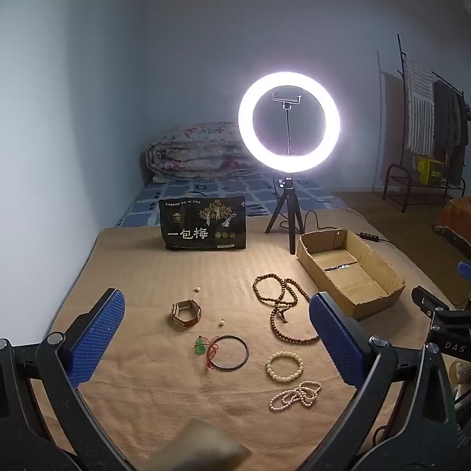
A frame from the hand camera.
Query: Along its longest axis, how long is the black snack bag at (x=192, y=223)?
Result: Approx. 0.232 m
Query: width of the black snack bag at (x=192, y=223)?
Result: Approx. 0.141 m
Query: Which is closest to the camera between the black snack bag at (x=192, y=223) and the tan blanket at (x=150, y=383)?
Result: The tan blanket
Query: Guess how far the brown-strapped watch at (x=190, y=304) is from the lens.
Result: Approx. 0.434 m
